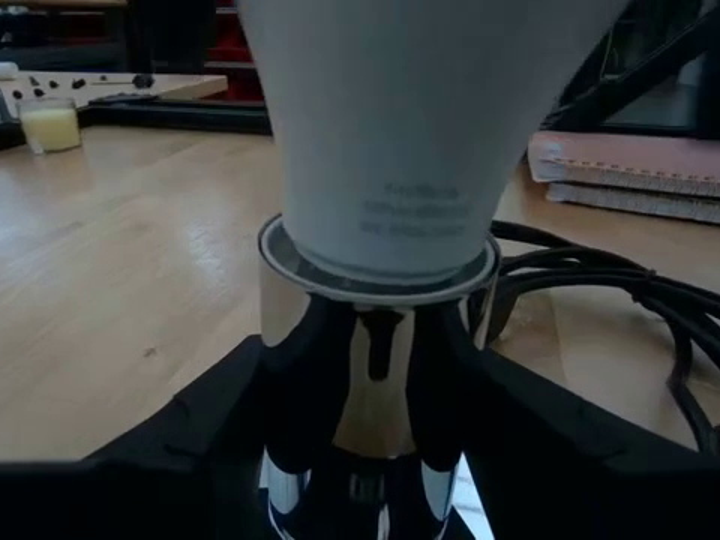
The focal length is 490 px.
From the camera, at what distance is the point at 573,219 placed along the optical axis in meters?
0.307

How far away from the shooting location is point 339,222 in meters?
0.070

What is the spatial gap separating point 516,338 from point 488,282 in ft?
0.386

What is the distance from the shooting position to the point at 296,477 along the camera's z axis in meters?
0.092

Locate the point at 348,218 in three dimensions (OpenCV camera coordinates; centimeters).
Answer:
(-0.2, -0.7, 6.9)

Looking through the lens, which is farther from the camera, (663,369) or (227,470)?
(663,369)

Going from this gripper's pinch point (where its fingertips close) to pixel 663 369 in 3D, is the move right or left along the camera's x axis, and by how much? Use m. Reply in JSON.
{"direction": "right", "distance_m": 0.105}

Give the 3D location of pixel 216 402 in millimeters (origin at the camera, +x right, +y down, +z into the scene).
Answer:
(-21, 20, 71)

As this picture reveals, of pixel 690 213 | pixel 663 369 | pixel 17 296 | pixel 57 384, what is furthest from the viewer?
pixel 690 213

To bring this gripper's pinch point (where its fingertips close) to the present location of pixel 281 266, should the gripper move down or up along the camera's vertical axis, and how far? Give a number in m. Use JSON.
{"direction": "up", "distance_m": 0.021}

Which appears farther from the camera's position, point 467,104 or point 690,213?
point 690,213

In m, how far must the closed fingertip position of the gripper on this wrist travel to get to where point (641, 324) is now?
0.145

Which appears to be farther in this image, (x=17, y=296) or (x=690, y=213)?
(x=690, y=213)

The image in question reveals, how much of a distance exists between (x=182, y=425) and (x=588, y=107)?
451 millimetres

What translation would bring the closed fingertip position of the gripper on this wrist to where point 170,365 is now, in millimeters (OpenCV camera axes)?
(-67, 13, 55)

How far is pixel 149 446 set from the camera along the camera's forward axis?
2.27 inches

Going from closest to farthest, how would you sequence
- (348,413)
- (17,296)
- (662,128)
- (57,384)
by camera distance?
(348,413), (57,384), (17,296), (662,128)

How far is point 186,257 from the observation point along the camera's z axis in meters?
0.240

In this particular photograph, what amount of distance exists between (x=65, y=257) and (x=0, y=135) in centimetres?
29.0

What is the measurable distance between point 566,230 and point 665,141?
7.06 inches

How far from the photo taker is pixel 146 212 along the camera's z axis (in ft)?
0.963

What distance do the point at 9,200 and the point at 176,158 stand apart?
136 millimetres

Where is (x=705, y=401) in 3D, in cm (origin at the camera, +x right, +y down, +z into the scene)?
(11.0, 4.2, 16.4)

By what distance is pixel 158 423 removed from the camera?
0.209 ft

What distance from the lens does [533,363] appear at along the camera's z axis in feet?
0.582

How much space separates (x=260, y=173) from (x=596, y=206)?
23.8 centimetres

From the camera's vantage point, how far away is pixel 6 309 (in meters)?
0.191
